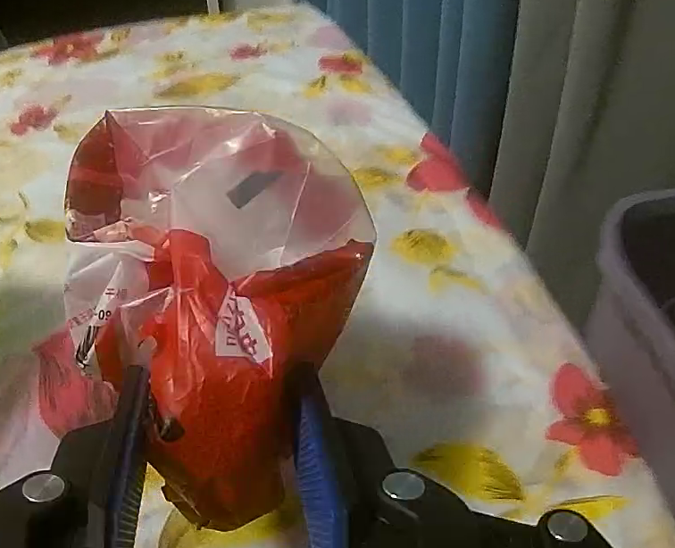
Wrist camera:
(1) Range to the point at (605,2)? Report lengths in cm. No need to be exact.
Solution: About 30 centimetres.
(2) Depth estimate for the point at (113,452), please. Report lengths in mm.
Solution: About 82 millimetres.
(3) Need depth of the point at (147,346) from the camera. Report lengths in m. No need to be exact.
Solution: About 0.10 metres.
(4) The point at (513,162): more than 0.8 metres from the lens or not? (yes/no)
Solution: No.
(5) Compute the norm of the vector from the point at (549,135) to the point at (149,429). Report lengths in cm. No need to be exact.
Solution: About 41 centimetres.
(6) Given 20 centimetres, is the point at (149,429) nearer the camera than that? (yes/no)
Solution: Yes.
